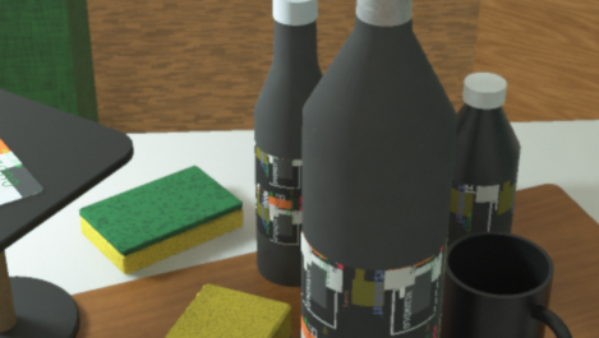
Q: How far is the sponge located at (160, 218) from where the picture was taken? Tell me briefly.
A: Roughly 0.96 metres from the viewpoint.
Q: Depth check: is the bottle located at (374, 235) in front of the mug located at (498, 327) from the camera's point of view?
A: yes
Q: Between point (549, 239) and point (5, 133), which is nearer the lens? Tell me briefly.
A: Point (5, 133) sits closer.
